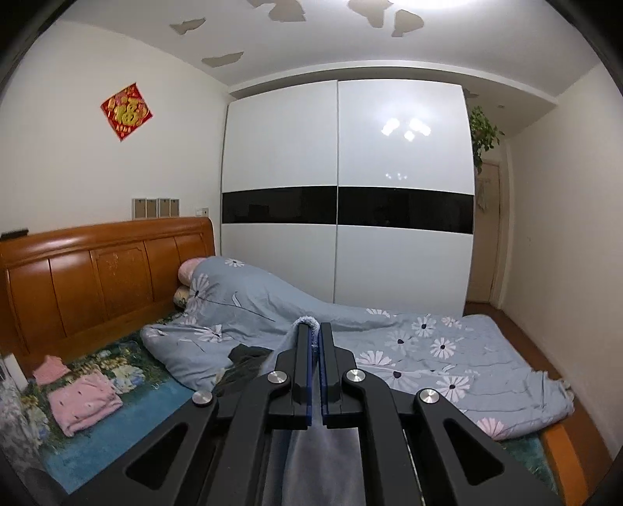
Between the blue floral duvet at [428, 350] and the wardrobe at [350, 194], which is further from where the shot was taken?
wardrobe
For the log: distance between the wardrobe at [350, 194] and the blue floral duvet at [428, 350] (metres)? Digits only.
1.21
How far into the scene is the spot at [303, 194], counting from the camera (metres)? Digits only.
1.82
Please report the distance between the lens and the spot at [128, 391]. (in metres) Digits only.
0.65
